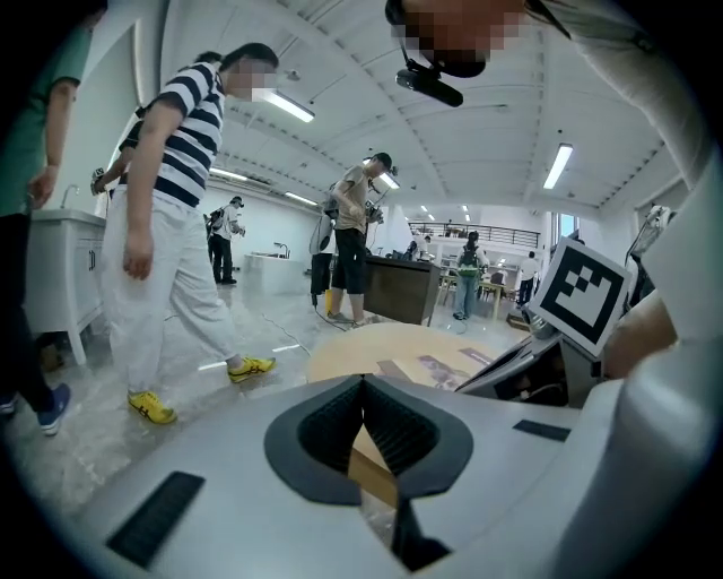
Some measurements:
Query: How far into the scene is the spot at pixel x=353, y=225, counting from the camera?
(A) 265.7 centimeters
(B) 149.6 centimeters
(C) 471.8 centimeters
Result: B
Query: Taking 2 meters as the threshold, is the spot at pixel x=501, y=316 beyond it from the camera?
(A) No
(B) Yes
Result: B
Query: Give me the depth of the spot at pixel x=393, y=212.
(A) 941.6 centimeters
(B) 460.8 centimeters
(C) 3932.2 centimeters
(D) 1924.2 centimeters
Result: B
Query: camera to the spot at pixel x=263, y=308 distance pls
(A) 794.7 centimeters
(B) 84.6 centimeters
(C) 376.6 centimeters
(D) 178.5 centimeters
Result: D
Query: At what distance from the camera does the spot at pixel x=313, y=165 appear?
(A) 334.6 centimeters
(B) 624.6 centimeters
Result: A
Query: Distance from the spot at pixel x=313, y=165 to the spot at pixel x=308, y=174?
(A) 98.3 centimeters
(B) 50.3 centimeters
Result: B
